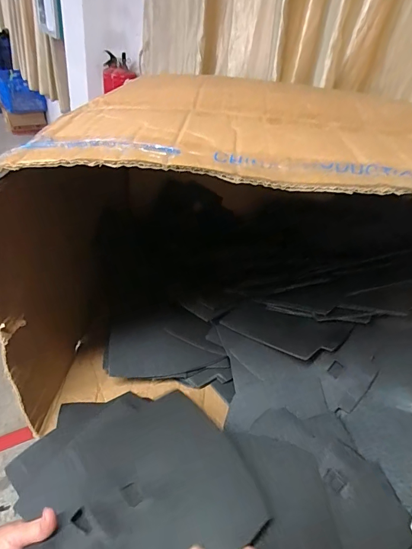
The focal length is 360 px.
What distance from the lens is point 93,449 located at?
1.482ft

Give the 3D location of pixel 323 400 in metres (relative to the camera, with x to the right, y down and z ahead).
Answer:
(0.182, 0.197, 0.562)

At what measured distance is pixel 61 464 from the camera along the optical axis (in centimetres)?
43.8

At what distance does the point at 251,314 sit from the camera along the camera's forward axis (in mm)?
683

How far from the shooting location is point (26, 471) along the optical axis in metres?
0.437

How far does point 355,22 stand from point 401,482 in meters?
0.983

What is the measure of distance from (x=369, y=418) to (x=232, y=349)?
23.3 cm

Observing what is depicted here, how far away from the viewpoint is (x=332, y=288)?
2.252 feet

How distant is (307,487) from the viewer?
473 millimetres

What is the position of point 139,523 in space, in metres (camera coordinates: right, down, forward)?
(-0.073, 0.273, 0.385)

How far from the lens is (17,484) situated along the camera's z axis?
42.6cm

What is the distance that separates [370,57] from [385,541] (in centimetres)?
98.5

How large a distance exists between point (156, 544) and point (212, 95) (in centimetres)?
53.9

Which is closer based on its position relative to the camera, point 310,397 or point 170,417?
point 170,417

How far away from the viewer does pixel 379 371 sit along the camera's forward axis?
584mm

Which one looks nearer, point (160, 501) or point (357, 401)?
point (160, 501)

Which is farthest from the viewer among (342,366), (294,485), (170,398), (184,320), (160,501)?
(184,320)

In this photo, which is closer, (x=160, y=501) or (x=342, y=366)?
(x=160, y=501)

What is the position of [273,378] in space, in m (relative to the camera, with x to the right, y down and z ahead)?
(0.110, 0.171, 0.594)

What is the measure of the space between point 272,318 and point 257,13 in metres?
0.967

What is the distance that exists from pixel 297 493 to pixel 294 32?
109.6 centimetres

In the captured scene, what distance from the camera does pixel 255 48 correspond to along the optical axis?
1.178 metres

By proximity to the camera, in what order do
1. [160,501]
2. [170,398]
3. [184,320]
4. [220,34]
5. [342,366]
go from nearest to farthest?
[160,501] → [170,398] → [342,366] → [184,320] → [220,34]
